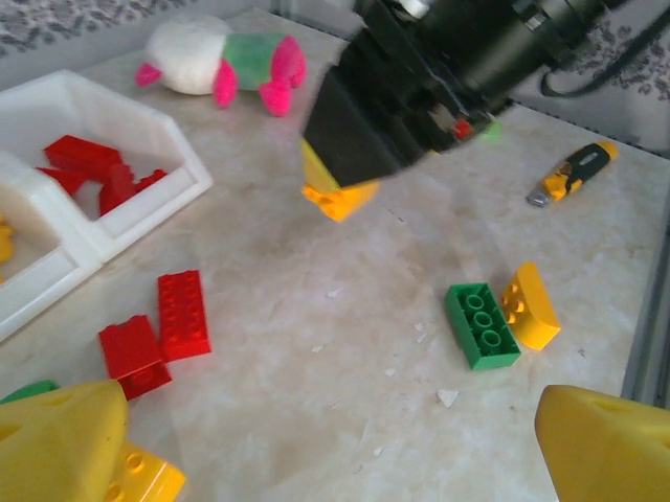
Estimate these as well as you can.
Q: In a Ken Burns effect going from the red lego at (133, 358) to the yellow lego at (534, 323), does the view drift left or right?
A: Right
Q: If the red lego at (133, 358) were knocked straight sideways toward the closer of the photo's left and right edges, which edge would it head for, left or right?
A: Left
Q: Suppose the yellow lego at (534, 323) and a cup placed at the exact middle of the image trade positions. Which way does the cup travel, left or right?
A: Right
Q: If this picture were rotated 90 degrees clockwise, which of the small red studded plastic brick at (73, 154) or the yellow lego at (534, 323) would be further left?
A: The yellow lego
